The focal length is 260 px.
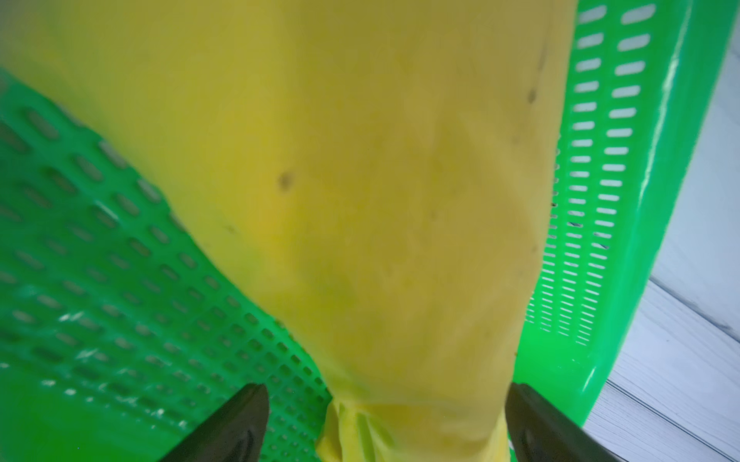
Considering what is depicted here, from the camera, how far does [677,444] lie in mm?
326

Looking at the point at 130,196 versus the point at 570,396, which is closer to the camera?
the point at 130,196

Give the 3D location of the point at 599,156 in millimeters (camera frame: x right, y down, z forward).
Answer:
(96, -33, 111)

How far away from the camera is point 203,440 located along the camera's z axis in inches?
2.56

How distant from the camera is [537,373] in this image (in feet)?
0.695

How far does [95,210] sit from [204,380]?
8.3 cm

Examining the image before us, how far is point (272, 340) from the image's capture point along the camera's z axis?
5.38 inches

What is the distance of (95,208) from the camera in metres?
0.080

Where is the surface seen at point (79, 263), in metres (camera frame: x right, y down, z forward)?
(-0.095, 0.008, 0.083)

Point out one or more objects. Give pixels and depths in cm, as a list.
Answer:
- perforated green basket (607,160): 11.0 cm

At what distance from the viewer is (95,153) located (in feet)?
0.248

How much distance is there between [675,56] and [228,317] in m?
0.188

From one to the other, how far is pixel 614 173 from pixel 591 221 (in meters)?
0.027

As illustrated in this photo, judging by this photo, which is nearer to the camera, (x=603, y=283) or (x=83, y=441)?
(x=83, y=441)

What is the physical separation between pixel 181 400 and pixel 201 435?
0.235ft

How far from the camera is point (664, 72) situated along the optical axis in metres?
0.084

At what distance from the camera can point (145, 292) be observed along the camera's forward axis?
3.80 inches

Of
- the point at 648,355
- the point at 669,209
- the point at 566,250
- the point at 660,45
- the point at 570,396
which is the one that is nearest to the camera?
the point at 660,45
